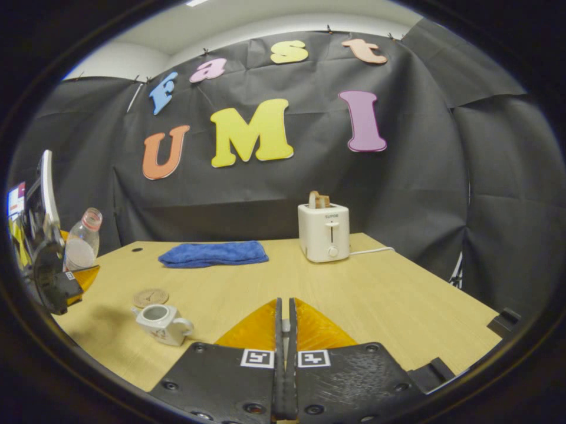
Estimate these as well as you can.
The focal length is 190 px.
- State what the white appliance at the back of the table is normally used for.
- Toasting slices of bread
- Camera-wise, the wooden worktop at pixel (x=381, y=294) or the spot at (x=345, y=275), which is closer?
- the wooden worktop at pixel (x=381, y=294)
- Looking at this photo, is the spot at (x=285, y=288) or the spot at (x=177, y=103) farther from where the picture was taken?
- the spot at (x=177, y=103)
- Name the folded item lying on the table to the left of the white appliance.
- It is a blue towel or cloth.
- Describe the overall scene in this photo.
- A black two-fingered gripper with orange pads reaches over a light wooden table that holds several household items. Behind the table hangs a dark backdrop decorated with large colourful letters. The view is rounded and distorted, as if through a fisheye lens.
